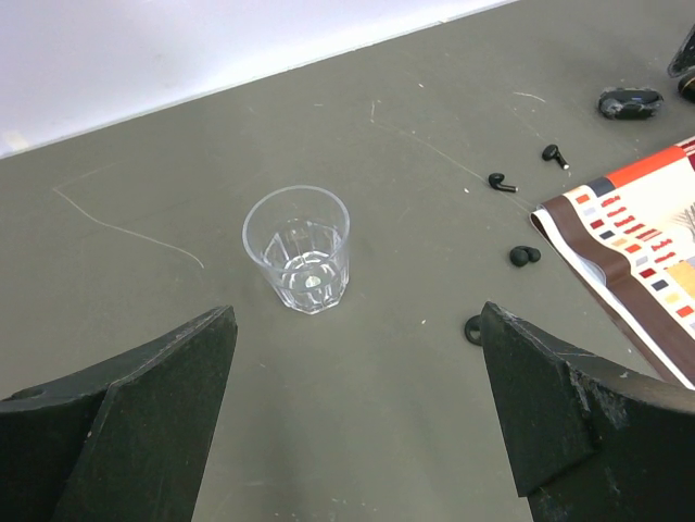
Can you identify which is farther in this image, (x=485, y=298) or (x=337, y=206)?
(x=485, y=298)

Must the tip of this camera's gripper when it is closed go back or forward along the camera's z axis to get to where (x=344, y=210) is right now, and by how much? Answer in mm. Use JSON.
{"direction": "forward", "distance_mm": 182}

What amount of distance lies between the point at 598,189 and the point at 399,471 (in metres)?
0.33

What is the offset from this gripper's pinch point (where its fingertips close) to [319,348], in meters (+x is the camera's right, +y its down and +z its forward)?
(-0.030, 0.056, 0.218)

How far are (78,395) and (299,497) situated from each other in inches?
10.92

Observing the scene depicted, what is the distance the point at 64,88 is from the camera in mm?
532

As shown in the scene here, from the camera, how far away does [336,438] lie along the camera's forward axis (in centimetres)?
32.7

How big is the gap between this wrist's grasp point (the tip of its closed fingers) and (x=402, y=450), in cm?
21.3

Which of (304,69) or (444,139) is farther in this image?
(304,69)

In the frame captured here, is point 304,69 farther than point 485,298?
Yes

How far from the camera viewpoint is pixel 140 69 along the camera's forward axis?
21.61 inches

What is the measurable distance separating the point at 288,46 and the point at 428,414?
0.53m

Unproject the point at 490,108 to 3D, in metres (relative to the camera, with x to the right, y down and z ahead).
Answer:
(0.168, -0.188, 0.517)

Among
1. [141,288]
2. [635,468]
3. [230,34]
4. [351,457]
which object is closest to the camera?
[635,468]

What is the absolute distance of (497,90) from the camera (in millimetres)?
534

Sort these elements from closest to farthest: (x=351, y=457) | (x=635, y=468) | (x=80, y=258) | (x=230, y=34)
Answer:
(x=635, y=468) < (x=351, y=457) < (x=80, y=258) < (x=230, y=34)

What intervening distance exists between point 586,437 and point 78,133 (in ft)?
2.22

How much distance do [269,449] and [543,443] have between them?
27.3cm

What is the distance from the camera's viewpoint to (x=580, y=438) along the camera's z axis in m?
0.08

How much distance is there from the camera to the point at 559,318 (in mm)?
365

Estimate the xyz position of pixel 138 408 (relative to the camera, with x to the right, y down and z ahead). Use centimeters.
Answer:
(-4.4, 3.0, 8.7)

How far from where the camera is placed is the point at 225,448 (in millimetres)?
329

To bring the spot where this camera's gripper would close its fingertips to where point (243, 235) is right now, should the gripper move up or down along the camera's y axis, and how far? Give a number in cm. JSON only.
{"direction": "up", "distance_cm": 3.9}

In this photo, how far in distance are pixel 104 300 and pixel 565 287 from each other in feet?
1.43

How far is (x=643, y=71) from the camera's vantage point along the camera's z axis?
1.748 feet

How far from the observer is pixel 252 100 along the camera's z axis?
0.56 meters

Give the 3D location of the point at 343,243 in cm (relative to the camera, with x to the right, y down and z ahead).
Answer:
(-0.7, -1.4, 32.2)
